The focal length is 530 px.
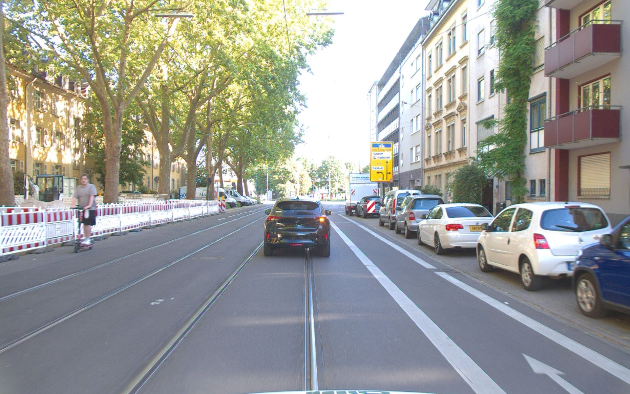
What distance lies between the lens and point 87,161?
54.3 metres

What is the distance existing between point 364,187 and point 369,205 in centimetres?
636

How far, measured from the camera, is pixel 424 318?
21.9ft

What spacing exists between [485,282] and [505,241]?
33.9 inches

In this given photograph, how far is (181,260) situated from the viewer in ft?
40.0

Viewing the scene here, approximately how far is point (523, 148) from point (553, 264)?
1818 centimetres

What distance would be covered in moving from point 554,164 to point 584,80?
11.6 feet

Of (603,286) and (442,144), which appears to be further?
(442,144)

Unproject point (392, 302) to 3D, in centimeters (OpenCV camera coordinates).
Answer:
(105, 151, 771)

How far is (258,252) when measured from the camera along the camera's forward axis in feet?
45.9

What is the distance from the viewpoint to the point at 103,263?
38.3 feet

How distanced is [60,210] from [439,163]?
30.7m

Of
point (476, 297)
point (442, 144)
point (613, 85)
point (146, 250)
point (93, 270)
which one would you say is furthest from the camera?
point (442, 144)

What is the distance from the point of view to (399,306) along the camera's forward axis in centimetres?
740

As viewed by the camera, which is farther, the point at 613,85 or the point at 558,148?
the point at 558,148

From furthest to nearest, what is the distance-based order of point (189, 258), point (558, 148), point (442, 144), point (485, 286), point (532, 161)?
point (442, 144) → point (532, 161) → point (558, 148) → point (189, 258) → point (485, 286)

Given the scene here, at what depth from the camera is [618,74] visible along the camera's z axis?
1879 cm

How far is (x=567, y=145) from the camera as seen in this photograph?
70.4 feet

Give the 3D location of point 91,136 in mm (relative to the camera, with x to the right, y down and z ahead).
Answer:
(-23839, -5653, 55225)

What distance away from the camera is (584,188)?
21.3 meters

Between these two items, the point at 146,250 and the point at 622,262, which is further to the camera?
the point at 146,250

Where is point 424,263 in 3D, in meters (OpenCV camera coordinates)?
(2.50, 1.60, 12.67)

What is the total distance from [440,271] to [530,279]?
2.39 meters
